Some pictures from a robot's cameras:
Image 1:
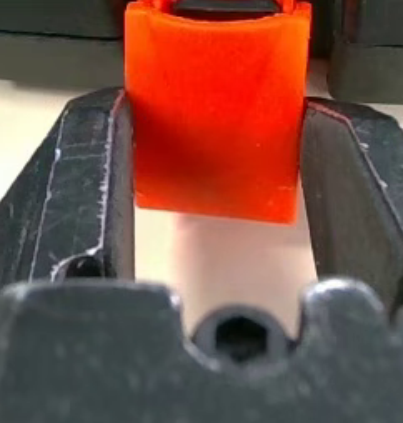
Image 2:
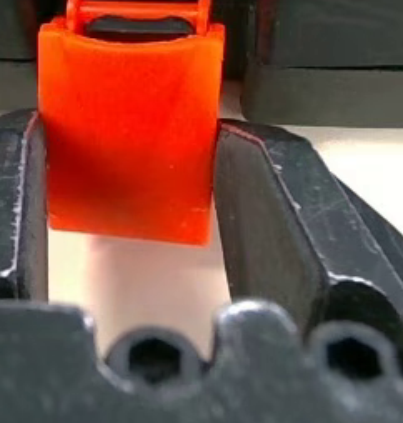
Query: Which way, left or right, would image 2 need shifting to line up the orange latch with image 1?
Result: right
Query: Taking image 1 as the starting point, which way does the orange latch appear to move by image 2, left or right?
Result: left
